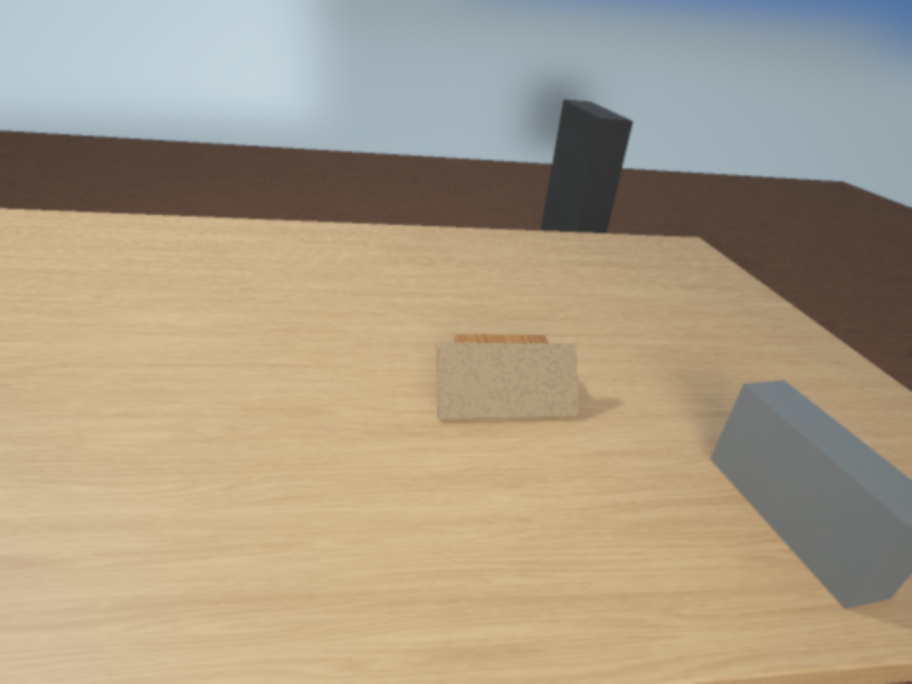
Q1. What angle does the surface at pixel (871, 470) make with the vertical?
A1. 90°

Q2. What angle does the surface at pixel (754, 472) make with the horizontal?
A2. 90°

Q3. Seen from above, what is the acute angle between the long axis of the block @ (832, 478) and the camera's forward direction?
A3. 17°

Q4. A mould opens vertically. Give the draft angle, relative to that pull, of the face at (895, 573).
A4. 0°

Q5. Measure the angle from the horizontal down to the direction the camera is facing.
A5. 31°

